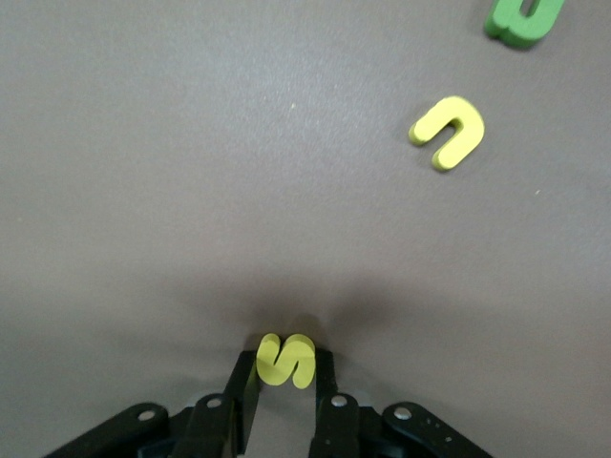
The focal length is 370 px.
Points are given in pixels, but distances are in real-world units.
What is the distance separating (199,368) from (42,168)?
10.5 cm

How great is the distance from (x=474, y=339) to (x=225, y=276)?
0.357 feet

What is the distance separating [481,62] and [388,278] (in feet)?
0.31

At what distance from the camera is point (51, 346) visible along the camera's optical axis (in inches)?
6.12

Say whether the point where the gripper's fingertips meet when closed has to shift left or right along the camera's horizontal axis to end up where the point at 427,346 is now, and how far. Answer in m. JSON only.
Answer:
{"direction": "right", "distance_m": 0.061}

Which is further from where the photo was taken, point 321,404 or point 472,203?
point 472,203

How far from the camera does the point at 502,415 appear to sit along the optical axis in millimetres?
159

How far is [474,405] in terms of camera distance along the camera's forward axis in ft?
0.52

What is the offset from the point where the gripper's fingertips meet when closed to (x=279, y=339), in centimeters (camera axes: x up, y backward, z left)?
(1.8, 1.0, 0.2)

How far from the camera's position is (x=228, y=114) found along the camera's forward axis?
14.9 cm

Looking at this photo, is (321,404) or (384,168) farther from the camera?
(384,168)

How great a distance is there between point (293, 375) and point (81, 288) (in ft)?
0.31

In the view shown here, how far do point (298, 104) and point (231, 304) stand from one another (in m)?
0.09

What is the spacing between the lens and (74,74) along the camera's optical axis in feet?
0.48

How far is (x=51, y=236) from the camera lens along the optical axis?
15.2 cm

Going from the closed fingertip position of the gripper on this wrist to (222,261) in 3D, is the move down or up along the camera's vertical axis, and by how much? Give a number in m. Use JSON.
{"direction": "up", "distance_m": 0.050}

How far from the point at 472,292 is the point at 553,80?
93 millimetres

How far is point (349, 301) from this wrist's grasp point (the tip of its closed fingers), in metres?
0.04

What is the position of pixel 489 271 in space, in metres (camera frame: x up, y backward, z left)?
(-0.016, -0.155, -0.076)

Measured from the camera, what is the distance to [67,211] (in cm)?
15.1

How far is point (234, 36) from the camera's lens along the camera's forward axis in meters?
0.15

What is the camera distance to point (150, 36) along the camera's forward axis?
0.481 feet

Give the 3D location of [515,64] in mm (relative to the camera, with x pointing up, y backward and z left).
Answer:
(69, -149, -84)

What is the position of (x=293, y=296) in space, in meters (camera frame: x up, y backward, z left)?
(-0.026, -0.155, 0.006)
